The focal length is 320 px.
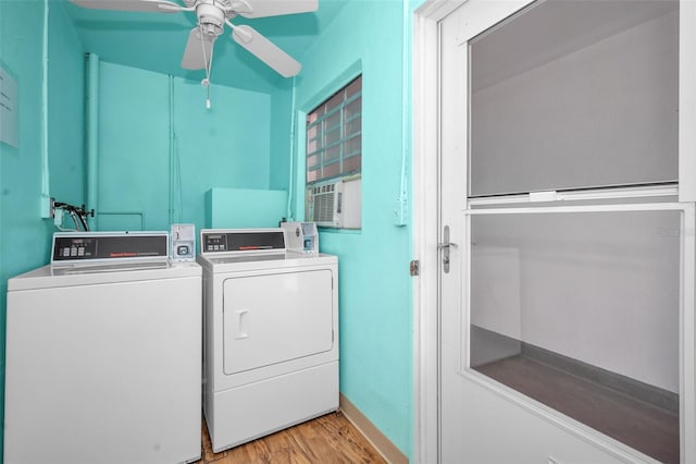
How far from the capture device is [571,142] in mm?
1052

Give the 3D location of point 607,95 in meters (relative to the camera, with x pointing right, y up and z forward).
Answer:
(0.78, 0.41, 0.96)

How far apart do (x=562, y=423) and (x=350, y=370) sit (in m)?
1.21

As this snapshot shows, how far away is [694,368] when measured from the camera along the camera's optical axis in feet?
2.61

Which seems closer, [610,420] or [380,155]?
[610,420]

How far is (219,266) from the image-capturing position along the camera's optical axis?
168cm

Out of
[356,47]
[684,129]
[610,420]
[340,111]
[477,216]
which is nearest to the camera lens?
[684,129]

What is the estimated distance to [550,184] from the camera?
3.58ft

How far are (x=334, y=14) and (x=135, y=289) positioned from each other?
202 centimetres

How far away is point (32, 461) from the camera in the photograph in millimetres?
1319

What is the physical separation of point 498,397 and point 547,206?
76 cm

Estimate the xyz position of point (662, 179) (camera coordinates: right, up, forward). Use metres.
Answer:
(0.84, 0.14, 0.85)

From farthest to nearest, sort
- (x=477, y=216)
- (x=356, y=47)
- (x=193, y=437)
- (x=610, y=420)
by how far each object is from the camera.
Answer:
(x=356, y=47), (x=193, y=437), (x=477, y=216), (x=610, y=420)

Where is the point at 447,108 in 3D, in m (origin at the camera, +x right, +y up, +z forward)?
(0.45, 0.56, 1.45)

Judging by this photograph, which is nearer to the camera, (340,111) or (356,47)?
(356,47)

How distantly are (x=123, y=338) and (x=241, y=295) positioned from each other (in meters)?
0.55

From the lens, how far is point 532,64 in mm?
1165

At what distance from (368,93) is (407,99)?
37 cm

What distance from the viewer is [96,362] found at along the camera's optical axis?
4.62 feet

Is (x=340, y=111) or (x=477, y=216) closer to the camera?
(x=477, y=216)

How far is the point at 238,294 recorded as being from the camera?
1.73m

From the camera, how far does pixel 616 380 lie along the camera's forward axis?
0.97 m

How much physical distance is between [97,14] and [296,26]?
4.28 ft
